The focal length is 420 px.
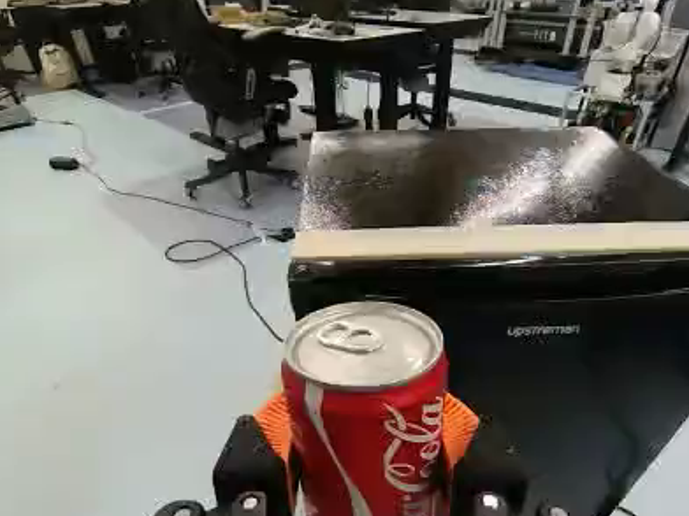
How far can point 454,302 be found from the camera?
37.7 cm

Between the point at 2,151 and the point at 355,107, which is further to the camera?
the point at 355,107

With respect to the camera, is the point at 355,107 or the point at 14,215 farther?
the point at 355,107

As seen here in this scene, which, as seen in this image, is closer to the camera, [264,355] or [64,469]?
[64,469]

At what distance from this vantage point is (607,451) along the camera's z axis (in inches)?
19.86

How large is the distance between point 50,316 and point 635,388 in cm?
186.7

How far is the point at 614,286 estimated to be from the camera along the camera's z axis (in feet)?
1.234

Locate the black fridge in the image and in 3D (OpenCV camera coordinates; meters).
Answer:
[563,378], at (0.236, 0.129, 0.425)

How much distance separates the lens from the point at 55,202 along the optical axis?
8.281 feet

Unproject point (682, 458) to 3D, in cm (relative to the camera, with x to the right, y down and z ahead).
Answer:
(92.0, 53.9, 100.6)

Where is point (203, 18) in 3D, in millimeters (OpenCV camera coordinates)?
(-589, -986, 1999)

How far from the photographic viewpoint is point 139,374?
1.341m

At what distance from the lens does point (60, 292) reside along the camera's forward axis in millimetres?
1765

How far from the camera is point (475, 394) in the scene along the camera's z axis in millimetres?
437

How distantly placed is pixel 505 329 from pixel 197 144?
10.996 feet

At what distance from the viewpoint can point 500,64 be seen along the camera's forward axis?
5.901m

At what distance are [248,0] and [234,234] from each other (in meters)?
1.514

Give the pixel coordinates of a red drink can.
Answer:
(369, 444)

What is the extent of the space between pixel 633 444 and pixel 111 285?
1874 millimetres
